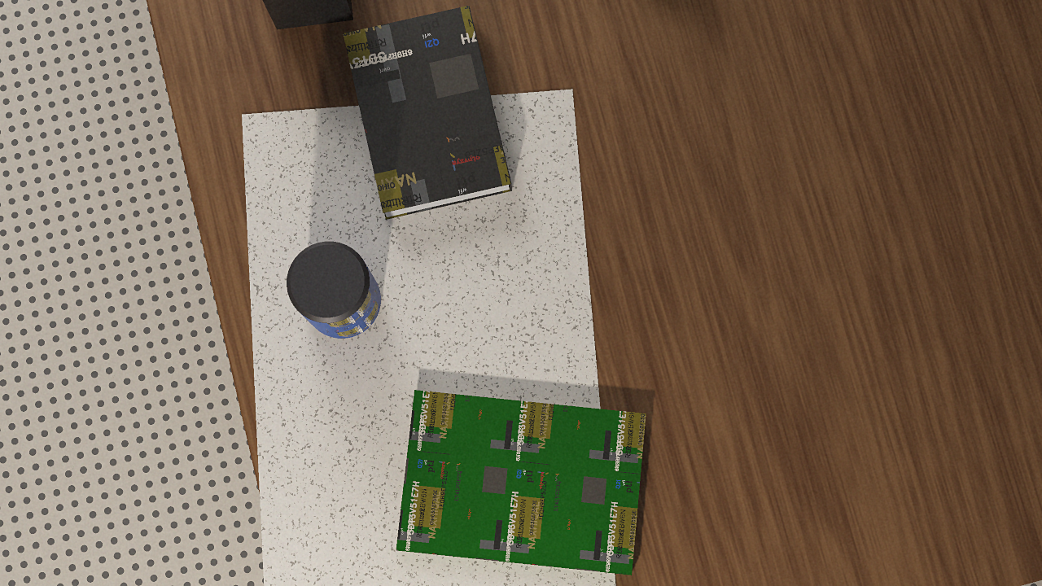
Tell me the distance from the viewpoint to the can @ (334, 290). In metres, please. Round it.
1.3
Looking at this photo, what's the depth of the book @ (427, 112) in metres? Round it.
1.4
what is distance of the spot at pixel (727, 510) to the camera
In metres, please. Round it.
1.3
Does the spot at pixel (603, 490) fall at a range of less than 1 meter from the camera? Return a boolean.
False
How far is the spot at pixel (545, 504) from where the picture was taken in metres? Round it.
1.3
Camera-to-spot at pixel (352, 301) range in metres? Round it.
1.3
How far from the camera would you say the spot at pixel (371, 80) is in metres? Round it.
1.4
